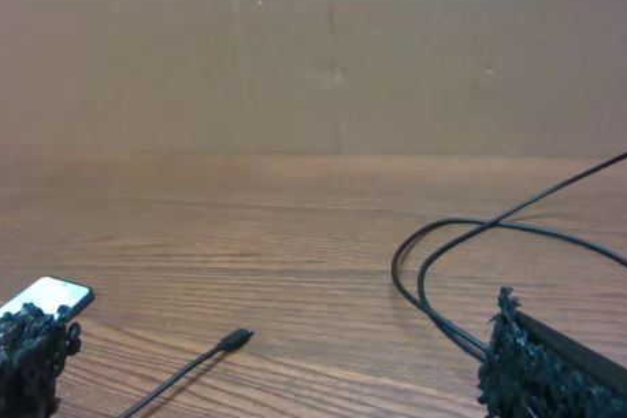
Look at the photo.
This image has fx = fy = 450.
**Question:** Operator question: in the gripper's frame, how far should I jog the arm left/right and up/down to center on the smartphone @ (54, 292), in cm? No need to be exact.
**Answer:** left by 22 cm and down by 22 cm

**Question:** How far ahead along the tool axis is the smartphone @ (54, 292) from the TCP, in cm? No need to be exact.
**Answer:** approximately 27 cm

